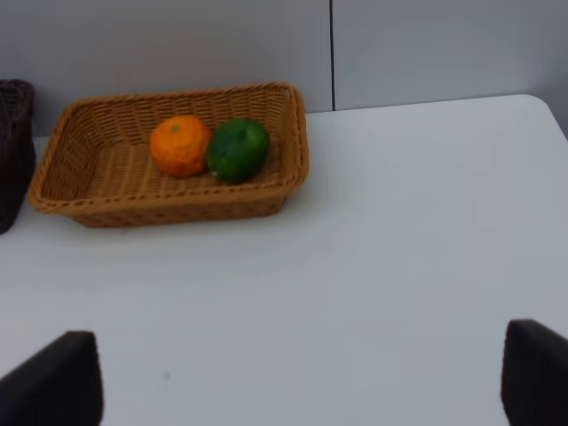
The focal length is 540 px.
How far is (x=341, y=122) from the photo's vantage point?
70.7cm

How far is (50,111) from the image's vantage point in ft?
2.375

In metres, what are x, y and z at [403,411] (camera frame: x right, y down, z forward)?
(0.095, 0.160, 0.442)

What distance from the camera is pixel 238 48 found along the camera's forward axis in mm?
655

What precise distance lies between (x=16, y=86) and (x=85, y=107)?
0.265ft

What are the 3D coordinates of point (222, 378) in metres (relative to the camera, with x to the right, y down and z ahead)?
(-0.056, 0.144, 0.475)

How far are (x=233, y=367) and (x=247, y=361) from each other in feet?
0.042

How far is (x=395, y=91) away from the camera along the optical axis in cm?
70.5

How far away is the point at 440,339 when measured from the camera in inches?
19.01

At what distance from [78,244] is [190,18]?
28.6cm

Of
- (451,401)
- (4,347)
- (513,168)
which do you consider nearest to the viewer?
(451,401)

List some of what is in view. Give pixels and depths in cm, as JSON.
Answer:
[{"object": "tan basket", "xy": [169, 209], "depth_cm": 57.5}]

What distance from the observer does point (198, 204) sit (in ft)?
1.863

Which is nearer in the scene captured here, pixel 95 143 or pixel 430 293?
pixel 430 293

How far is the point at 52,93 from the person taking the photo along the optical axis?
70.2 centimetres

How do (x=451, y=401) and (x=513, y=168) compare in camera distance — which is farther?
(x=513, y=168)

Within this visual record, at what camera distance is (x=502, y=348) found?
487mm

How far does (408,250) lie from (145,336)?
27.2 cm
